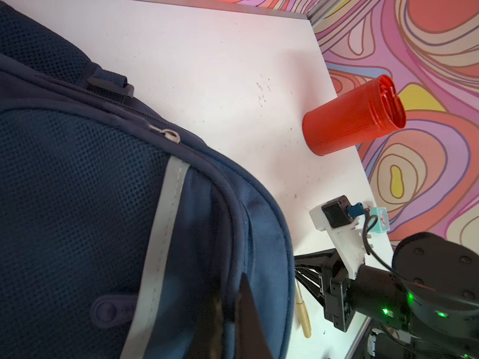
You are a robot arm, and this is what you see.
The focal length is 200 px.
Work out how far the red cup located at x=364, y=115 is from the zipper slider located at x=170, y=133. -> about 39.5 cm
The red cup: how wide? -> about 9.6 cm
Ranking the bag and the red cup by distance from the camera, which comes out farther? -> the red cup
